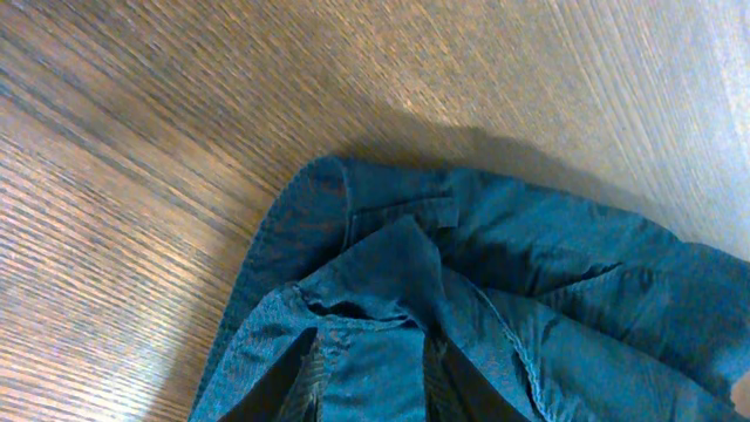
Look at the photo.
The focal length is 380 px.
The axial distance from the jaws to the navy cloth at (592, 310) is one hundred fourteen millimetres.
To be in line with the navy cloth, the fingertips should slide one hundred thirty-five millimetres to the right.
